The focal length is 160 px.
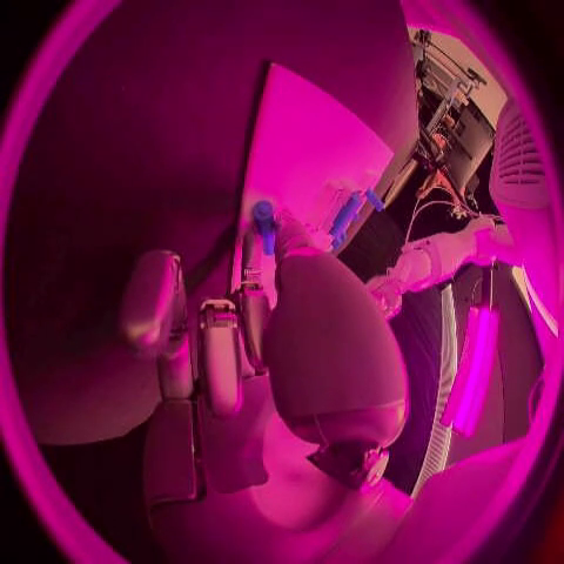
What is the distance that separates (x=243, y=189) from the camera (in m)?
0.093

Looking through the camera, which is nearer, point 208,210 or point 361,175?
point 208,210

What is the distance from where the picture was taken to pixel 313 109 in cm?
7.6

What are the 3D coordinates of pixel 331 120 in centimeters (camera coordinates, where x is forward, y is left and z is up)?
(9.2, -4.1, 9.8)

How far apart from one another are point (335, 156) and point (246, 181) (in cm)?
9.8

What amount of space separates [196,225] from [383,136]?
266 millimetres

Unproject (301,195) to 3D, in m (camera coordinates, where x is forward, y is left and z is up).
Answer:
(0.140, -0.023, 0.065)

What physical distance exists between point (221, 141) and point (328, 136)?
0.088 meters

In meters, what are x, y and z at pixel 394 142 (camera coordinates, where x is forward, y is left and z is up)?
(0.215, -0.231, 0.220)

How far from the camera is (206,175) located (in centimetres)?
7.2

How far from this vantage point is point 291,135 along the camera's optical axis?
8.3cm

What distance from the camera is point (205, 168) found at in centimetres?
6.8

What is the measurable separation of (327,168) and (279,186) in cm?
6.1

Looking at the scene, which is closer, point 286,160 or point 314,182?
point 286,160

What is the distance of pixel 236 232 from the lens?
0.389 feet

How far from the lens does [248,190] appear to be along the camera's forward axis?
95 millimetres

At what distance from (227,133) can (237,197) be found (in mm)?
39

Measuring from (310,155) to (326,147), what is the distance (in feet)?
0.061

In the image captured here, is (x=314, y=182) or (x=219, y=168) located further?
(x=314, y=182)

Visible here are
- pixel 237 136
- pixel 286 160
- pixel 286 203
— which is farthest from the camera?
pixel 286 203

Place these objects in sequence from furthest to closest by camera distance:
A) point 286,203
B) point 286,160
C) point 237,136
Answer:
point 286,203 > point 286,160 > point 237,136

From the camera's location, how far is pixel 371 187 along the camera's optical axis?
11.94 inches

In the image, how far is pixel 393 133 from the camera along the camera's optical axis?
0.597ft
